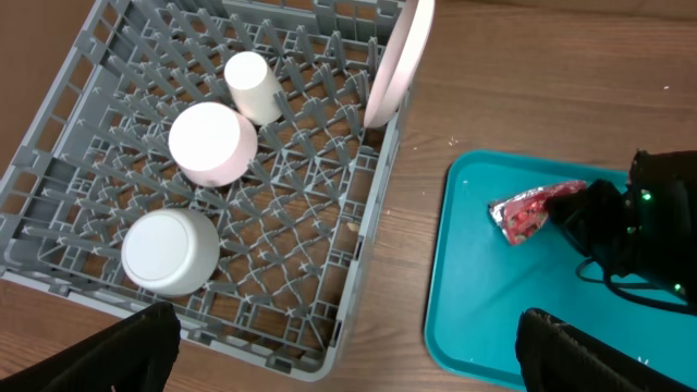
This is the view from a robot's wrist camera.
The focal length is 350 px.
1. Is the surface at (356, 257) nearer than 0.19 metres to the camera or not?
no
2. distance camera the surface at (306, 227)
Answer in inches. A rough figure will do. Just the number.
20
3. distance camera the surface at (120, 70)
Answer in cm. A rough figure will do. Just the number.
56
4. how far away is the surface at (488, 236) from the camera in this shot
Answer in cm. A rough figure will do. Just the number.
49
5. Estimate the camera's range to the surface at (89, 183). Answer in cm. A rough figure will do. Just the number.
55
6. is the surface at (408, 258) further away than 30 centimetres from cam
yes
